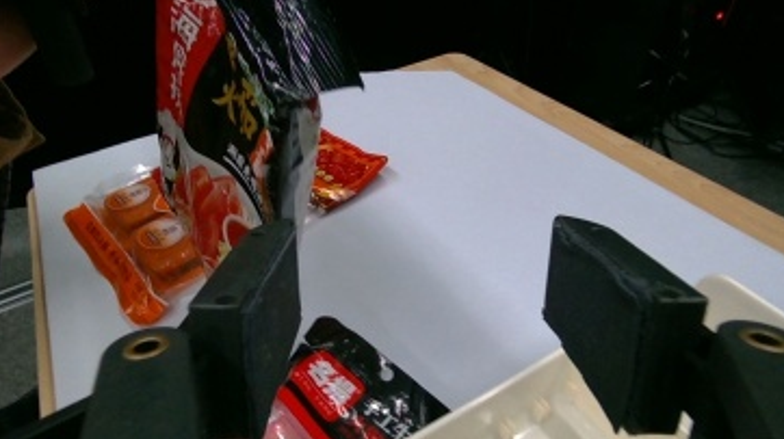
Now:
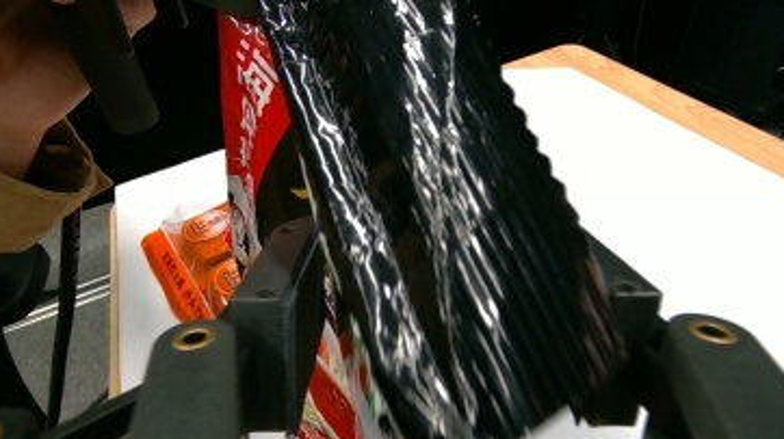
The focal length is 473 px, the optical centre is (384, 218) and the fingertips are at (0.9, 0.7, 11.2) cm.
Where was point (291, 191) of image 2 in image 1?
[212, 102]
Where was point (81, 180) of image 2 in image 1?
[18, 133]
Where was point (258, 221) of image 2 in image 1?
[186, 136]
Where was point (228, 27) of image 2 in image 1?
out of view
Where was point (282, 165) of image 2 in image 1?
[204, 84]
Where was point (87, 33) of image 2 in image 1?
out of view
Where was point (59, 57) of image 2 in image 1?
[12, 20]
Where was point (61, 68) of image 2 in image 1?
[13, 29]
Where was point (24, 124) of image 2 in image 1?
out of view
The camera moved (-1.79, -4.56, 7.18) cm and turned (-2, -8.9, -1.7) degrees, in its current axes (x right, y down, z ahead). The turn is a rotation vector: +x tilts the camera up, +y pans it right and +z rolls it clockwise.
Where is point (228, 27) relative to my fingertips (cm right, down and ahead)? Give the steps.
In image 1: out of view, so can't triangulate
Estimated depth: about 14.6 cm
Right of the camera = (x - centre x) * depth / focal length = (228 - 384) * 14.6 / 473 = -4.8 cm
Down from the camera = (y - centre y) * depth / focal length = (27 - 218) * 14.6 / 473 = -5.9 cm
From the fingertips = (right, down, depth) - fingertips = (-4.8, -5.9, 14.6) - (0.9, 0.7, 11.2) = (-5.7, -6.6, 3.4) cm
Between the fingers? no
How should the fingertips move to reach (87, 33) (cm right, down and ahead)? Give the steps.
In image 1: out of view, so can't triangulate
Estimated depth: about 19.6 cm
Right of the camera: about -12.5 cm
Down from the camera: about -7.8 cm
From the fingertips = (right, down, depth) - fingertips = (-12.5, -7.8, 19.6) - (0.9, 0.7, 11.2) = (-13.4, -8.5, 8.4) cm
Between the fingers? no
